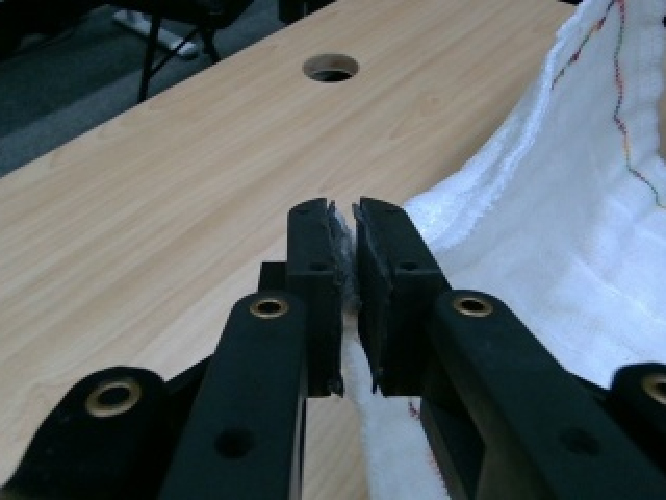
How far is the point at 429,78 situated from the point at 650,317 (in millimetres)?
250

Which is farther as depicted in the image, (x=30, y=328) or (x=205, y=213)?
(x=205, y=213)

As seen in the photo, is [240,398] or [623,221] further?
[623,221]

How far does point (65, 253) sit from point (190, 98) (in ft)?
0.557

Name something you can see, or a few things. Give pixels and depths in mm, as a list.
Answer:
- cloth (590, 251): 253 mm

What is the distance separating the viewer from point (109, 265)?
0.854 feet

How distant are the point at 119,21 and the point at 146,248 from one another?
2029mm

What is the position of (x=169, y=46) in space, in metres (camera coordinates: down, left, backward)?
(-0.759, 0.612, -1.656)

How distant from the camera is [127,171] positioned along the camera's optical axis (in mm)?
312

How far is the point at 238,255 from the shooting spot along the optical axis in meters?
0.266

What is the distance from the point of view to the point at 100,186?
11.93 inches

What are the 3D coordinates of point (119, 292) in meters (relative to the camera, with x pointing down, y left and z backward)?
(0.024, 0.120, -0.248)

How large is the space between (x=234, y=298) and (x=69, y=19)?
7.237 ft

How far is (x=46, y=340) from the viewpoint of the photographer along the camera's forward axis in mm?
229

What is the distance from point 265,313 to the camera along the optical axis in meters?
0.078

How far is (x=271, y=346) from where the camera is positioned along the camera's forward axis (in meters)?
0.068

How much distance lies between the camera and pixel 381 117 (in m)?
0.351

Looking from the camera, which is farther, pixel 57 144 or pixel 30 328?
pixel 57 144
